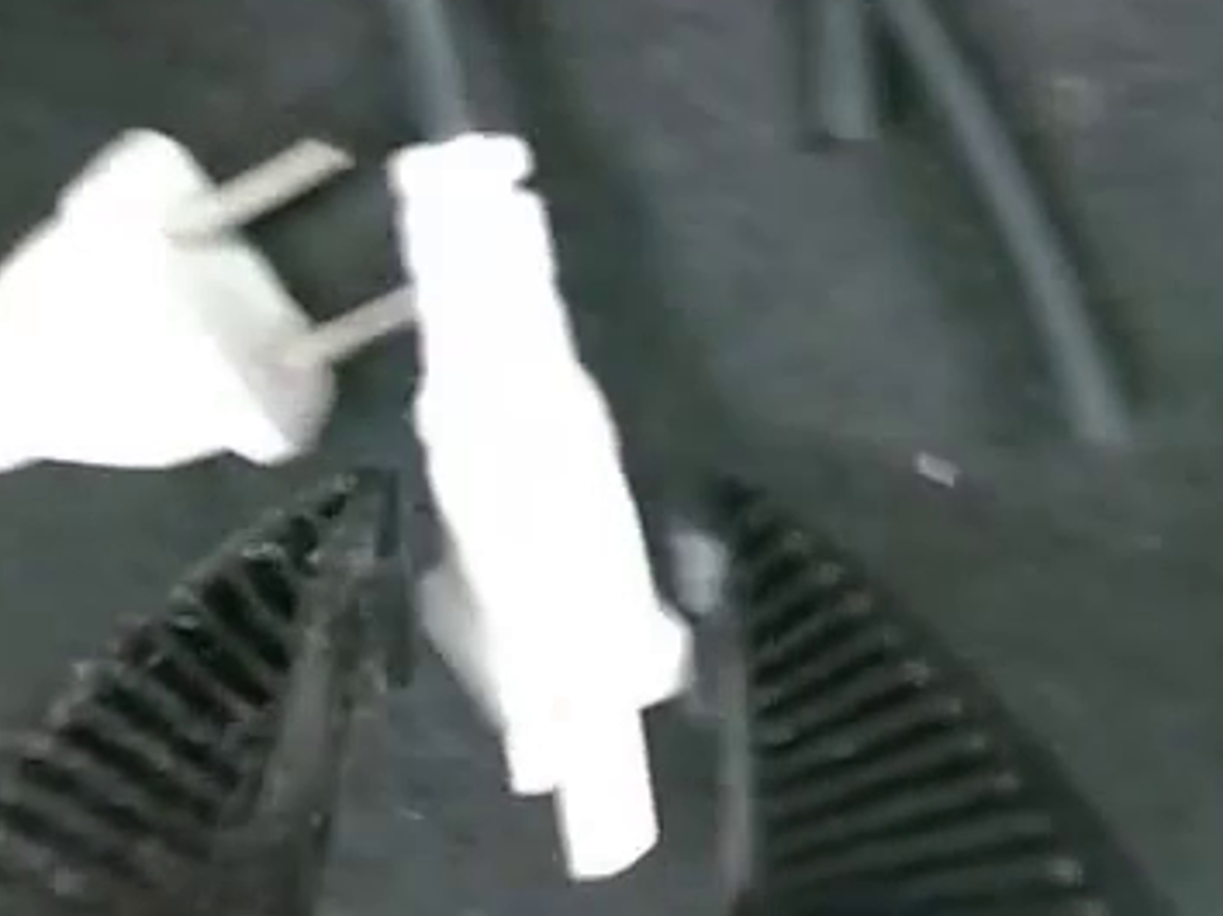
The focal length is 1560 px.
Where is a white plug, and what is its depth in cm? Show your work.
Location: (133, 337)
Edge pixels: (92, 165), (123, 464)
Size in the image = √((123 - 92)² + (464 - 165)²) = 301 px
Real size ≈ 2.3 cm
Distance = focal length · real size / size in the image = 1560 · 2.3 / 301 = 11.9 cm
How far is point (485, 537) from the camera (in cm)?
11.6
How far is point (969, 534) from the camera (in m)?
0.132
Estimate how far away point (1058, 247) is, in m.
0.120
